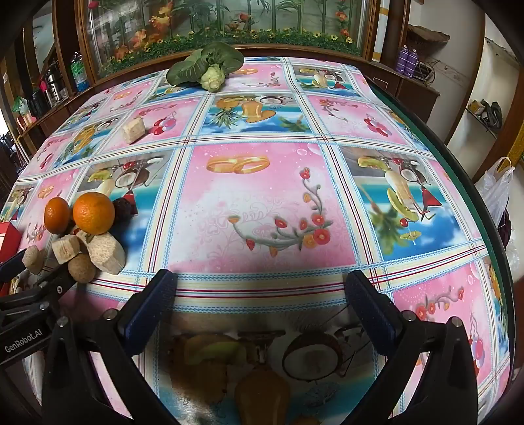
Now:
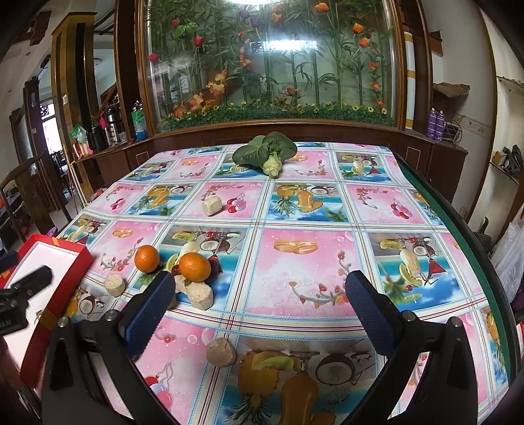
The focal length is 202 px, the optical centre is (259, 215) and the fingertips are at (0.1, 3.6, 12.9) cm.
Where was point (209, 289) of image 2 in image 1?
[113, 242]
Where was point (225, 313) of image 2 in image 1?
[140, 276]
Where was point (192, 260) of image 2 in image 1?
[84, 203]
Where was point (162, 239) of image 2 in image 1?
[79, 185]
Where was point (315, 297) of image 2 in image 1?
[269, 239]
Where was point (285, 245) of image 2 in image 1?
[222, 163]
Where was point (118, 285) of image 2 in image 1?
[35, 259]
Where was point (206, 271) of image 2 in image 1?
[108, 216]
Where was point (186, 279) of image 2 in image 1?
[86, 233]
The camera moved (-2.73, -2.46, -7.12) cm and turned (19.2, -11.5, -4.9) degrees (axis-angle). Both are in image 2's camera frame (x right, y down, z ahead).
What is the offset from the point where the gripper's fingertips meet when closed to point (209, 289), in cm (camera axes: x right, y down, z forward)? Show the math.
Same point in image 1: (113, 242)
Lens distortion: too large to triangulate
Estimated depth ≈ 18.5 cm
Right of the camera ≈ -5.0 cm
Down from the camera ≈ 7.3 cm
Offset = (right, down, depth) − fingertips = (-5.0, 7.3, 18.5) − (0.1, 3.6, 12.9) = (-5.1, 3.7, 5.6) cm
Would closing now pinch that exact spot? no
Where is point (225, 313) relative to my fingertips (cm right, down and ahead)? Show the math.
Same point in image 1: (140, 276)
Lens distortion: too large to triangulate
Estimated depth ≈ 17.8 cm
Right of the camera ≈ -3.3 cm
Down from the camera ≈ 9.6 cm
Offset = (right, down, depth) − fingertips = (-3.3, 9.6, 17.8) − (0.1, 3.6, 12.9) = (-3.4, 6.0, 4.9) cm
Would closing now pinch that exact spot? no
